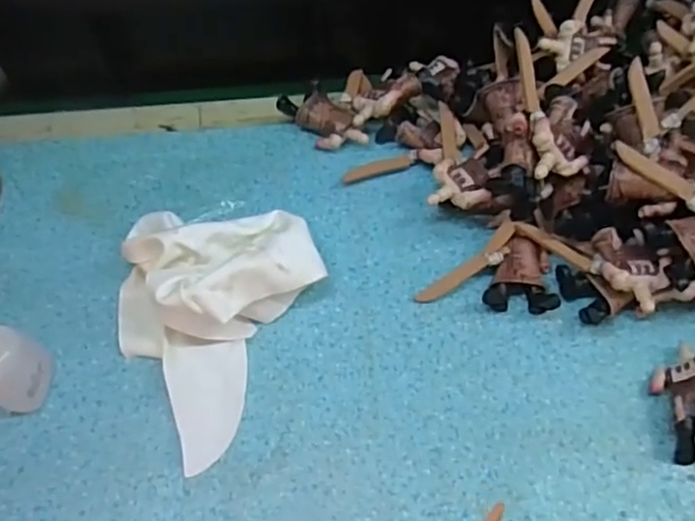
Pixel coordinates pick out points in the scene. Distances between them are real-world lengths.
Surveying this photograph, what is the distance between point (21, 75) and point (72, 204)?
11.2cm

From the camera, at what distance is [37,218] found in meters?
0.39

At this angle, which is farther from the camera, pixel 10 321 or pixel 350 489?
pixel 10 321

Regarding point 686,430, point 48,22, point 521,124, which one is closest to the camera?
point 686,430

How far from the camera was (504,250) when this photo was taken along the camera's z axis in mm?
360

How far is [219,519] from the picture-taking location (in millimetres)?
306

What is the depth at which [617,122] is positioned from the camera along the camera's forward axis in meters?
0.35

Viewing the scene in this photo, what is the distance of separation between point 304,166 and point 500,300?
150 mm

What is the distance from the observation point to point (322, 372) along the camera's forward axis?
34.2 centimetres

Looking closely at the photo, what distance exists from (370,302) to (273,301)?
0.05 m

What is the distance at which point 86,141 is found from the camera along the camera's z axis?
42.3 centimetres

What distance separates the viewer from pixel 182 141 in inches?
16.60

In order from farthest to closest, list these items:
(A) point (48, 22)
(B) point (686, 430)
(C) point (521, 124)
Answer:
(A) point (48, 22)
(C) point (521, 124)
(B) point (686, 430)

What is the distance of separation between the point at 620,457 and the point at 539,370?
0.187 ft

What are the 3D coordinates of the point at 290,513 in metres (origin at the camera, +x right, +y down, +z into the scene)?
(-0.027, 0.121, 0.307)

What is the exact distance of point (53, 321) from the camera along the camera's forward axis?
359 mm

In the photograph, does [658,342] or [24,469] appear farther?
[658,342]

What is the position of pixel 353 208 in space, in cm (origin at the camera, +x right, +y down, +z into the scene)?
(0.3, -3.2, 39.3)

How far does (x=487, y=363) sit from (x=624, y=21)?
27.3 centimetres

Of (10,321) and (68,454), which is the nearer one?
(68,454)

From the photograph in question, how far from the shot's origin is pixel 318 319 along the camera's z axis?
357 mm

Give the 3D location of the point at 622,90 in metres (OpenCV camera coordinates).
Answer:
(0.152, -0.094, 0.355)

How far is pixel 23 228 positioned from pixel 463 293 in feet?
0.87
